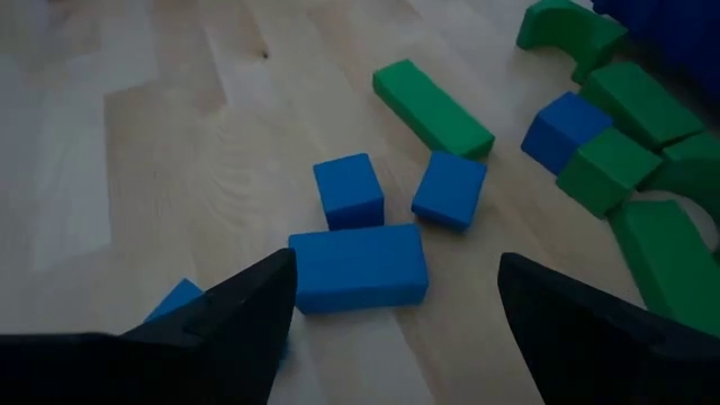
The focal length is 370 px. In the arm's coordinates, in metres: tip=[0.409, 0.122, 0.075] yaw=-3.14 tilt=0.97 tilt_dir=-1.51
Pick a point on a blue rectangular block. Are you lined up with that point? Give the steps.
Blue rectangular block: at (358, 268)
Where the gripper would land, going straight down: (399, 333)
Gap right in the image ≈ -0.016 m
Gap up in the image ≈ 0.019 m
Image right, in the arm's axes = (cos(yaw), sin(yaw)) = (cos(-3.14), sin(-3.14)) = (-1.000, -0.002)
Image up, in the arm's axes = (-sin(yaw), cos(yaw)) = (0.002, -1.000)
Move = gap right × image right + gap up × image up = -0.016 × (-1.000, -0.002) + 0.019 × (0.002, -1.000) = (0.016, -0.019) m
Target = tip + move = (0.409, 0.122) + (0.016, -0.019) = (0.425, 0.103) m
Distance to move = √(0.016² + (-0.019)²) = 0.025 m
Lined up (within 0.02 m)? 0.025 ≥ 0.02, so no
